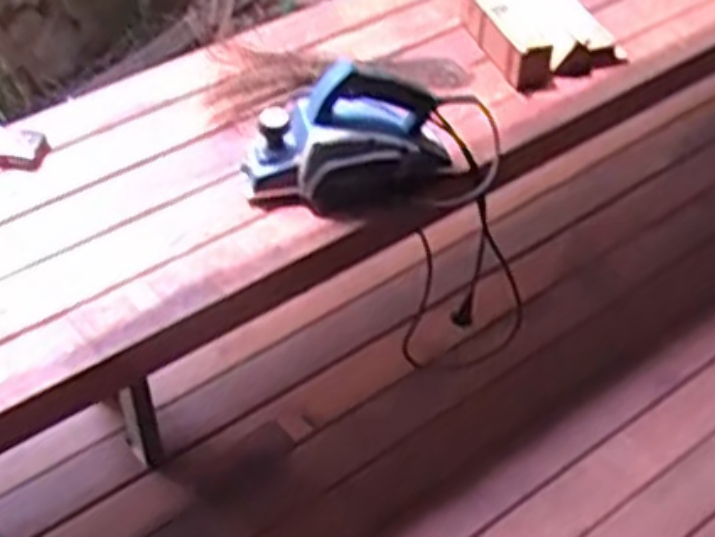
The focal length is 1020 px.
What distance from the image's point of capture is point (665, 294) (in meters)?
1.868

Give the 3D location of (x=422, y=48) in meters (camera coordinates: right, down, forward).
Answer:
(0.105, -0.356, 1.647)

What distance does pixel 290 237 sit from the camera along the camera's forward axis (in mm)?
1278

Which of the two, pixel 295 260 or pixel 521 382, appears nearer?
pixel 295 260

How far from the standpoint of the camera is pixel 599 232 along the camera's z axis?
1.986 metres

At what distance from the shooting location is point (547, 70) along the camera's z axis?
158.2 cm

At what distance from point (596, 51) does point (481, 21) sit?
0.192m

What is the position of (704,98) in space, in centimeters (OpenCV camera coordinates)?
(80.1, -39.2, 235.8)

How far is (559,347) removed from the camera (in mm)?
1714

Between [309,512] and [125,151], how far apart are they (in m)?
0.570

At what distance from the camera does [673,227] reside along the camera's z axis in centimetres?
201.6

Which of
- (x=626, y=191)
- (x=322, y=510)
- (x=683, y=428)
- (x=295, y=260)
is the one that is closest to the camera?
(x=295, y=260)

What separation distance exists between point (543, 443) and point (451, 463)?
6.27 inches

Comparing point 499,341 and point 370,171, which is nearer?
point 370,171

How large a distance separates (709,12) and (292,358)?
951 millimetres

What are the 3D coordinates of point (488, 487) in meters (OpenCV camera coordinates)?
(0.192, 0.321, 1.498)

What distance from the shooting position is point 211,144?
1357mm

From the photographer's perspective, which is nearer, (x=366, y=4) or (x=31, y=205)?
(x=31, y=205)

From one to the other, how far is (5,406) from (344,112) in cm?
55.9

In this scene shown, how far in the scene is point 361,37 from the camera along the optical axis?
1.684 m

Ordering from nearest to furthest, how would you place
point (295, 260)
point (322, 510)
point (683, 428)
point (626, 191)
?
1. point (295, 260)
2. point (322, 510)
3. point (683, 428)
4. point (626, 191)

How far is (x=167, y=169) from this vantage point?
1.320m

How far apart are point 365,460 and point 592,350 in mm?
462
